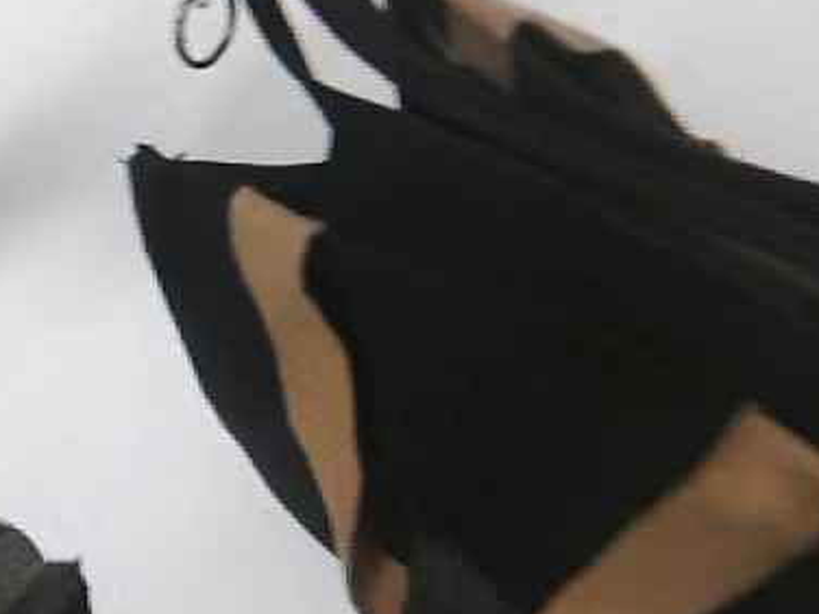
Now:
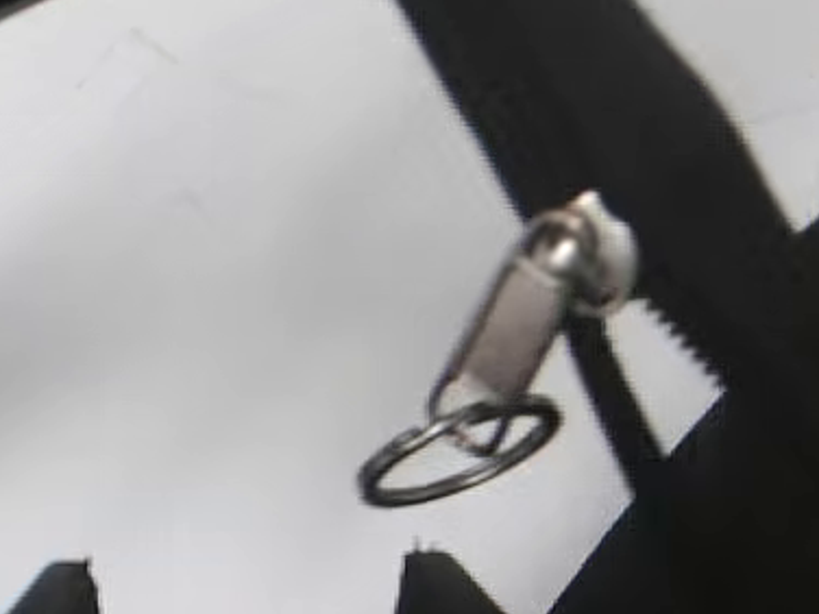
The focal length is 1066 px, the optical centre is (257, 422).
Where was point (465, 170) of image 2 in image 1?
[337, 58]
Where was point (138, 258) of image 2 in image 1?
[117, 117]
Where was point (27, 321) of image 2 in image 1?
[37, 160]
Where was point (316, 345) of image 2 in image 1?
hidden
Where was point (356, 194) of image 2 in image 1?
[265, 74]
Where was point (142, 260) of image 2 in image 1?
[120, 119]
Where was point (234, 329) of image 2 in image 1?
hidden
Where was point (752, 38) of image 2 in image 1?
out of view
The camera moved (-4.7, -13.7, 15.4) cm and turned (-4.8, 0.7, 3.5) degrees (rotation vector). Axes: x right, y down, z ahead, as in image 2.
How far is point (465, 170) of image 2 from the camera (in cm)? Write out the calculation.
Same point in image 1: (337, 58)
Lens distortion: small
Without the rotation = (337, 58) rotated by (4.8, -0.7, -3.5) degrees = (300, -49)
Shift in y = -49 - 170 = -219 px
Pixels from centre = -49 - 422 = -471 px
Depth = (focal length * move down - pixels from centre * move ahead) / shift = (1066 * (-13.7) - (-471) * 15.4) / (-219) = (-14604.2 - (-7253.4)) / (-219) = -7350.8 / (-219) = 33.6 cm
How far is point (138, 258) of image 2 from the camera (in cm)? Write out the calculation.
Same point in image 1: (117, 117)
Lens distortion: small
Without the rotation = (117, 117) rotated by (4.8, -0.7, -3.5) degrees = (78, 27)
Shift in y = 27 - 258 = -231 px
Pixels from centre = 27 - 422 = -395 px
Depth = (focal length * move down - pixels from centre * move ahead) / shift = (1066 * (-13.7) - (-395) * 15.4) / (-231) = (-14604.2 - (-6083)) / (-231) = -8521.2 / (-231) = 36.9 cm
